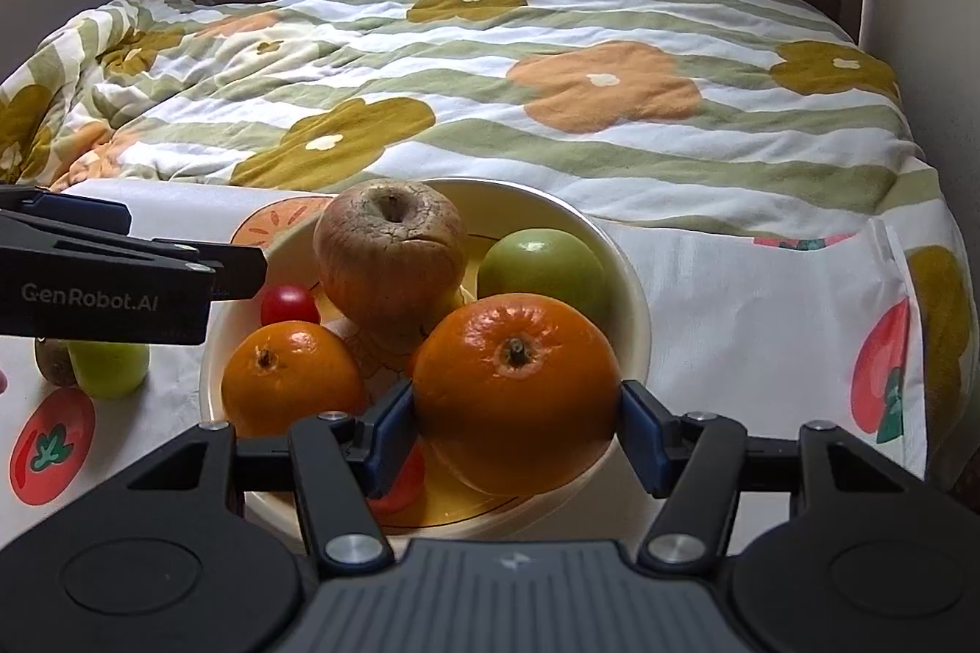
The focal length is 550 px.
[request] In terms of width, is the mandarin at (x=515, y=384) larger than 0.03 metres? True or false?
[reply] true
[request] Which side of the image would the green apple at (x=552, y=264) move toward on its way to the cherry tomato at (x=282, y=304), the left or the right?
[reply] left
[request] In image coordinates, must the green apple at (x=552, y=264) move up or down to reach the mandarin at (x=515, y=384)?
[reply] down
[request] The cherry tomato at (x=282, y=304) stays put while the mandarin at (x=515, y=384) is moved to it. Is that move closer to the camera or farther from the camera?
[reply] farther
[request] Moving the mandarin at (x=515, y=384) horizontally to reach the cherry tomato at (x=282, y=304): right or left?
[reply] left
